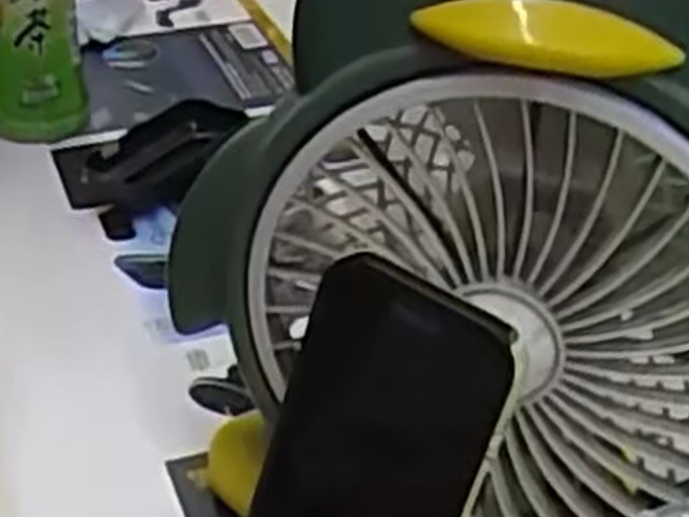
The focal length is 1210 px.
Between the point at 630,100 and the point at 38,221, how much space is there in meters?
0.438

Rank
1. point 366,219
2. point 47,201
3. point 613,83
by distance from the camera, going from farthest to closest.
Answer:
point 47,201 → point 366,219 → point 613,83

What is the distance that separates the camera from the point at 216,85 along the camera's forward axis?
843 mm

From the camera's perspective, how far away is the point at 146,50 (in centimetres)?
92.3

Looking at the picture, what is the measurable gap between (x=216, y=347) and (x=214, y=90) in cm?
28.2

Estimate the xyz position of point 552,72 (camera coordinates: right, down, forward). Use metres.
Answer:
(0.064, -0.057, 0.371)

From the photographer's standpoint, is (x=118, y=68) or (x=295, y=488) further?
(x=118, y=68)

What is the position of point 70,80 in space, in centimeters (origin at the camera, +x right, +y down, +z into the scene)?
(-17.6, -11.4, 76.8)

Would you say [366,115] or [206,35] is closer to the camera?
[366,115]

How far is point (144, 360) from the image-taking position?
61.1cm

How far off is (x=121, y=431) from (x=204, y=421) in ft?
0.157

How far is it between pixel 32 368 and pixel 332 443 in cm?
20.4

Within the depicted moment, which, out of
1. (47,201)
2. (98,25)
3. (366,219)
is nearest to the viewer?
(366,219)

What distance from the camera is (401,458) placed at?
0.745m

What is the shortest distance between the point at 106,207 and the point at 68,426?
153 millimetres

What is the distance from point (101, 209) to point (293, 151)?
12.54 inches

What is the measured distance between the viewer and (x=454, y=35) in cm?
38.0

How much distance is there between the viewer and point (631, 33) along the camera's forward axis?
0.360 metres

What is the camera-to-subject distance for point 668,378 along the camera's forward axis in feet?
1.791

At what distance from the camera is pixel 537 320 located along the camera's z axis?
15.82 inches

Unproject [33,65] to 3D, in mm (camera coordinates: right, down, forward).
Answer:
(-194, -120, 747)

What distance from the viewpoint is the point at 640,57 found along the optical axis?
363 mm

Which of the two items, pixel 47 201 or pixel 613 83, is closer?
pixel 613 83
